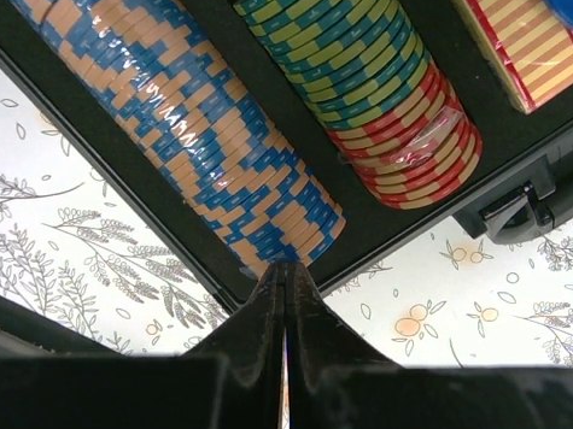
Is the point at (451, 198) more distant from the camera than 0.1m? Write 1 for yes and 0 for no. 1
Compute the depth of the point at (263, 303) in camera coordinates. Use a full sentence. Along the camera's viewing axis, the point at (263, 303) is 0.109m out.
Compute the norm of the vector from the point at (451, 198) to the point at (263, 303). Use a full sentence. The 3D distance between the point at (451, 198) and the point at (263, 303) comes to 0.085m.
Compared with the point at (18, 341), is the point at (455, 89) closer to the camera? Write 1 for yes and 0 for no. 1
What distance separates the point at (93, 174) from the camera? Use a full sentence. The depth at the point at (93, 174) is 0.212m.
How far back from the lens is the point at (53, 207)? Use a full sentence. Along the camera's viewing axis, the point at (53, 207) is 0.217m out.
How far from the camera would you say the point at (11, 206) is? Use a full sentence. Measured from the camera, the point at (11, 206) is 0.217m away.
